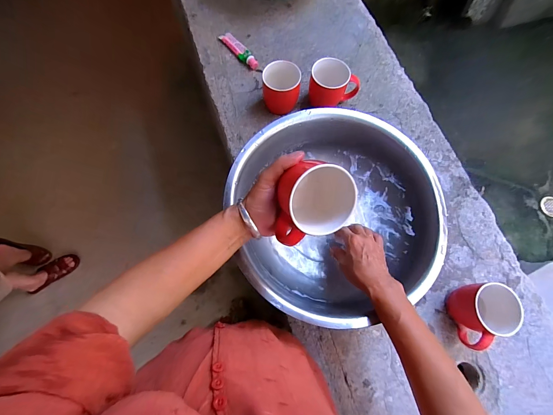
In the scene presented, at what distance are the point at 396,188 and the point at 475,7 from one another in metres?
1.98

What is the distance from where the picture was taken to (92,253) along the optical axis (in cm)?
143.9

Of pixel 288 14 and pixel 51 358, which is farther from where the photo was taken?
pixel 288 14

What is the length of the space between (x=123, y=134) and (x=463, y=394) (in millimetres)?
1936

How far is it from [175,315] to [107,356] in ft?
3.25

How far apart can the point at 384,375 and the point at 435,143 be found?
1.612 ft

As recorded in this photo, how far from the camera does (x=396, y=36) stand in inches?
69.30

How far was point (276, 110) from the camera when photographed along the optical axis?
0.61m

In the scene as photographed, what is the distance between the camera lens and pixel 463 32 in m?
1.88

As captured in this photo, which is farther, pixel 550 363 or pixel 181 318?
pixel 181 318

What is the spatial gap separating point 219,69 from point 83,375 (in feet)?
2.15

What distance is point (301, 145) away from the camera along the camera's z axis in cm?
54.0

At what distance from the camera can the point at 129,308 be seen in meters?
0.28

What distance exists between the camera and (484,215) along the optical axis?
57.0cm

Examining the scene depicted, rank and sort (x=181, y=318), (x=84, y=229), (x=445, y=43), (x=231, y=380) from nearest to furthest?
(x=231, y=380)
(x=181, y=318)
(x=84, y=229)
(x=445, y=43)

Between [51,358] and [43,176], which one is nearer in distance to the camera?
[51,358]

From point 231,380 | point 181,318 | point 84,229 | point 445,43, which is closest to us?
point 231,380

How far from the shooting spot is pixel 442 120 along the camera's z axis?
160.4cm

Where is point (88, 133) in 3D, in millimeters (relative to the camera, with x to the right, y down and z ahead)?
(-1135, -444, 1669)

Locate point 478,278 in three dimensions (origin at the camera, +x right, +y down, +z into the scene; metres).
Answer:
(0.393, 0.137, 0.529)

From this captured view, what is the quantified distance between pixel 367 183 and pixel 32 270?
145.3 cm

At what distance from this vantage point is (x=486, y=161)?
151.1 cm

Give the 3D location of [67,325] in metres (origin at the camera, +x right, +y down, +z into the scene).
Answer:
(-0.191, 0.108, 0.252)
